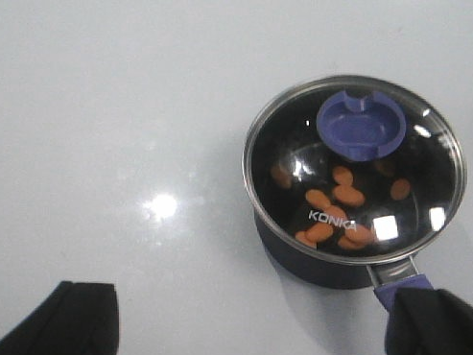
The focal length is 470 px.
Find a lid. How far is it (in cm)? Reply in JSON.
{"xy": [348, 199], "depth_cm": 35.3}
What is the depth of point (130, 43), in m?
0.571
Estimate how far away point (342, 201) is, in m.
0.353
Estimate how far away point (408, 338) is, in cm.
9.4
